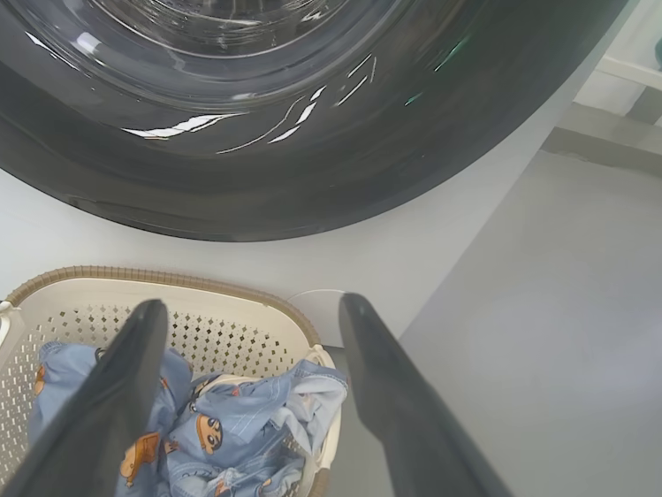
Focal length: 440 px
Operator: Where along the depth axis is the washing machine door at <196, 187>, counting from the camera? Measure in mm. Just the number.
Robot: 313
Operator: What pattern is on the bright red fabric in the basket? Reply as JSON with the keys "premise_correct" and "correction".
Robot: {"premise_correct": false, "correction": "The fabric in the basket is blue, not bright red, and it has orange-brown cartoon-like figures on it."}
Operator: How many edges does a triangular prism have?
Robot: Nine edges
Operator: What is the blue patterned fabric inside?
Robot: A cream perforated basket
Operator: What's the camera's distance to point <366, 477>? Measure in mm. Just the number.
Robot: 470
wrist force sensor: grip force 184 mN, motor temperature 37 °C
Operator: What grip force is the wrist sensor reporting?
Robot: The wrist sensor reports a grip force of 184 mN.
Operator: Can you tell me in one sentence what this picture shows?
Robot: A gripper with two dark fingers points toward a cream laundry basket holding blue patterned fabric, beneath the round dark door of what looks like a washing machine.
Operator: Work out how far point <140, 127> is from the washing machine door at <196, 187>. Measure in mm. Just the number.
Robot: 58
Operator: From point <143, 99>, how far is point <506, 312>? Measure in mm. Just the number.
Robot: 626
